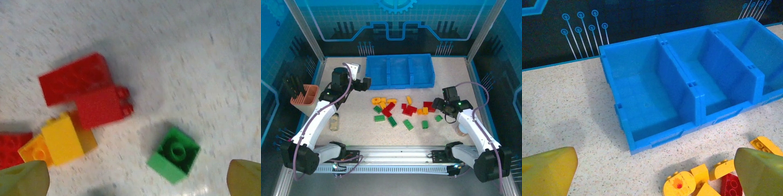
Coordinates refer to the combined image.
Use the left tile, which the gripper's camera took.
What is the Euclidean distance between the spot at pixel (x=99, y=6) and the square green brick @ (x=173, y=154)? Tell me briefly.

Roughly 6.3 in in a straight line.

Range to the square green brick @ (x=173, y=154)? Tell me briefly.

Approximately 7.2 in.

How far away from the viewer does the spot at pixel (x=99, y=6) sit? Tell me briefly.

Close to 8.3 in.

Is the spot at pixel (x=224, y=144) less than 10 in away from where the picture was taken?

yes

